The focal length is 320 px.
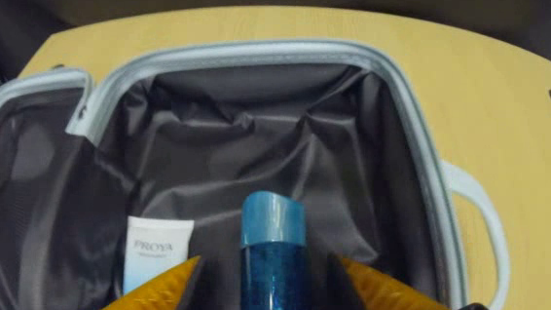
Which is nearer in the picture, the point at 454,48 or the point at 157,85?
the point at 157,85

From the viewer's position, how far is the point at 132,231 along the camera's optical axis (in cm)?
21.6

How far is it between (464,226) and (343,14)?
1.146ft

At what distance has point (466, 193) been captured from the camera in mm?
229

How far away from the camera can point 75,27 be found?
452 millimetres

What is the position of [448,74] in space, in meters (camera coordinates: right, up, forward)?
(0.208, 0.104, 0.316)

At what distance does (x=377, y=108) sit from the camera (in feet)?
0.768

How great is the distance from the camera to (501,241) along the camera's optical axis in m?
0.201

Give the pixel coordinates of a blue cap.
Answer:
[273,219]

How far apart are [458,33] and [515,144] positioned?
0.732 feet

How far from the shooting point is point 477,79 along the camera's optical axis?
30.9 cm

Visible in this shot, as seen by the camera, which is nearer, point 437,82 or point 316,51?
point 316,51

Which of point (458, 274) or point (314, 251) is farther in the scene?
point (314, 251)

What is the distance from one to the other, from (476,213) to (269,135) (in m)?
0.197

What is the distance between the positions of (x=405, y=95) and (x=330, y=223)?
4.63 inches

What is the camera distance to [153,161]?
24.7cm

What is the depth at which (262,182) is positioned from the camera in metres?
0.235

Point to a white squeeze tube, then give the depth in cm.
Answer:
(156,251), 20.7 cm

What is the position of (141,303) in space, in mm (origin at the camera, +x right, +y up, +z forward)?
(-47, -62, 91)
